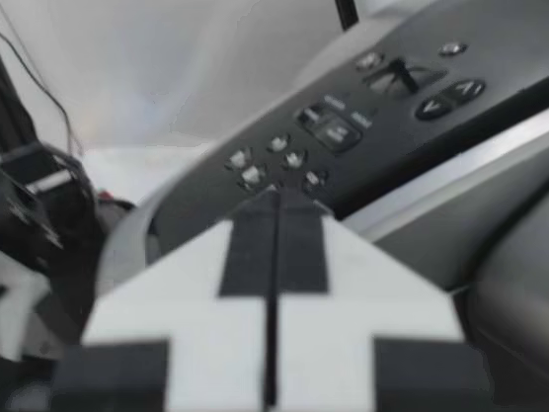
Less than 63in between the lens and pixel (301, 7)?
Yep.

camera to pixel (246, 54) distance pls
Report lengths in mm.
Somewhere near 865mm.

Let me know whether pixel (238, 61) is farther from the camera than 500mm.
Yep.

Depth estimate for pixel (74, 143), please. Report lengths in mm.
Close to 1013mm.

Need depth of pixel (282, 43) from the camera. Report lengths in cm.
84.4cm.

